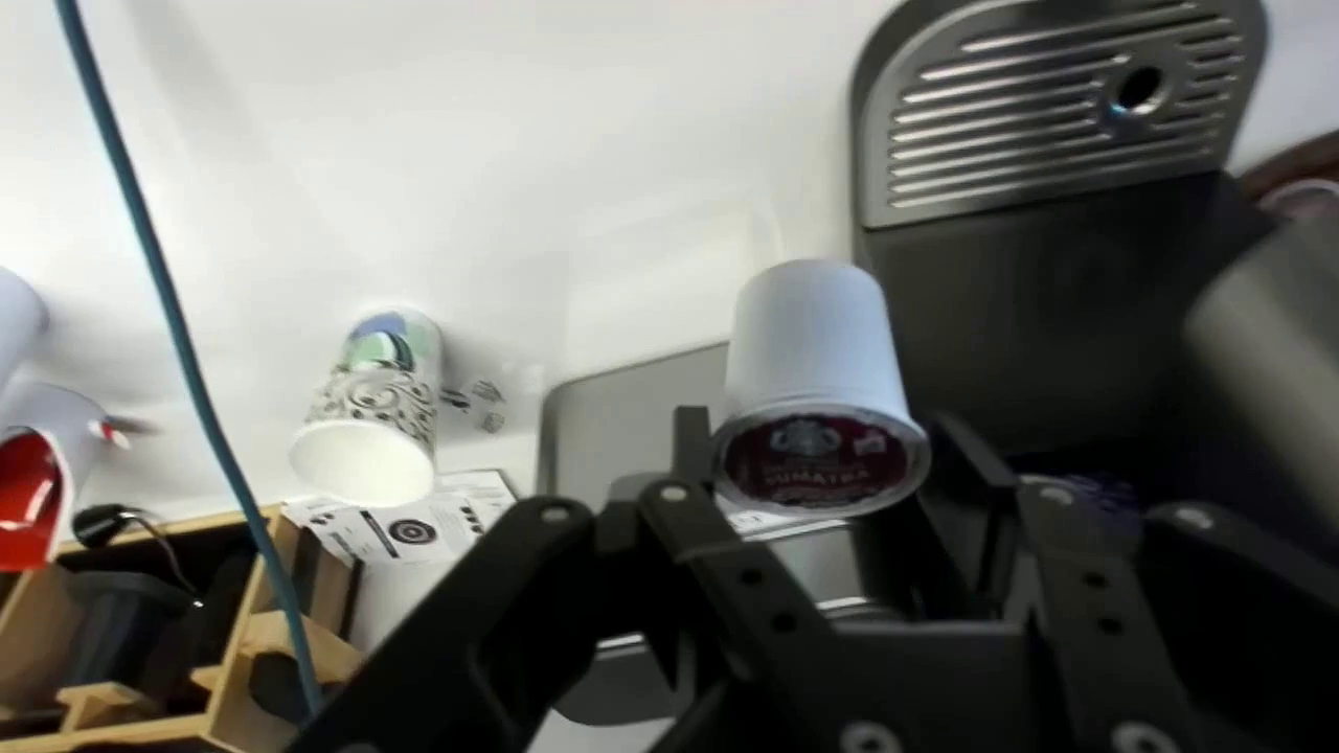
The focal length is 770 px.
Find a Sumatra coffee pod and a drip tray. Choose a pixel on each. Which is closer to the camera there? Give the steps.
Sumatra coffee pod: at (812, 340), depth ≈ 16.7 cm
Drip tray: at (1045, 115), depth ≈ 39.4 cm
Depths: 16.7 < 39.4
Answer: Sumatra coffee pod
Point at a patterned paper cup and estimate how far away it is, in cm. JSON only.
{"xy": [377, 397], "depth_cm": 46.9}
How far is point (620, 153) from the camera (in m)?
0.453
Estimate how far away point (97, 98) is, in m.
0.363
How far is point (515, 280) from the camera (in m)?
0.519
